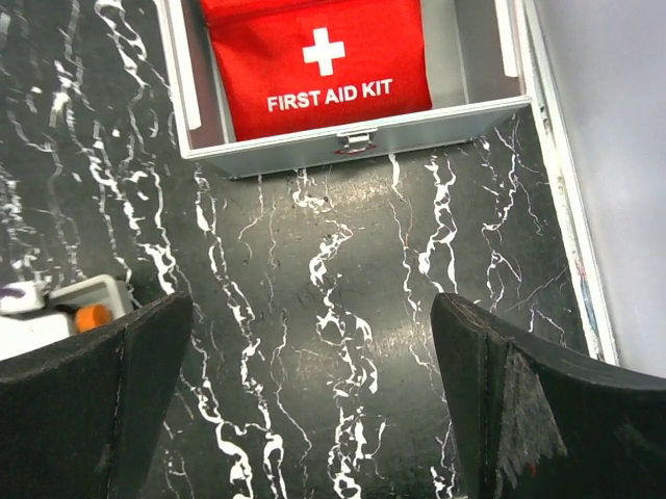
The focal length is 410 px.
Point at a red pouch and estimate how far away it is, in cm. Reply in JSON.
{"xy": [306, 64], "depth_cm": 35.6}
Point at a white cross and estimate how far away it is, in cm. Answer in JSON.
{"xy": [323, 52], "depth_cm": 35.1}
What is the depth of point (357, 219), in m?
0.408
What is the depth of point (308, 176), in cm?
40.7
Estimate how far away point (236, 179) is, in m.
0.407
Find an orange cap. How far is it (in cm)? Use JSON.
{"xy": [94, 316], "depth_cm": 37.9}
